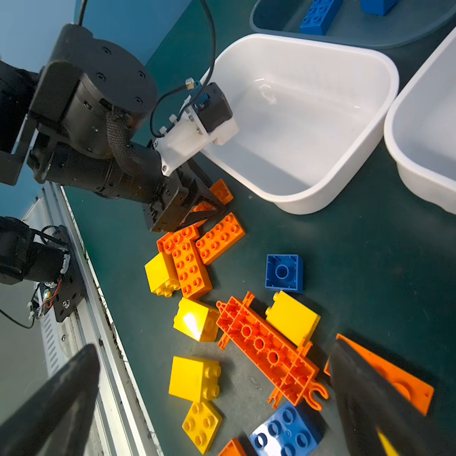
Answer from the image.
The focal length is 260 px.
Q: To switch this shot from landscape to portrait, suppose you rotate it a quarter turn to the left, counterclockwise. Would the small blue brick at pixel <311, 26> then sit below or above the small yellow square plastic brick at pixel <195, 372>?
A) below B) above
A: B)
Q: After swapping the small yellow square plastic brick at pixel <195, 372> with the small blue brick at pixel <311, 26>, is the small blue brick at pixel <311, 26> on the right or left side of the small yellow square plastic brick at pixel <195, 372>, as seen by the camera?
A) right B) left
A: B)
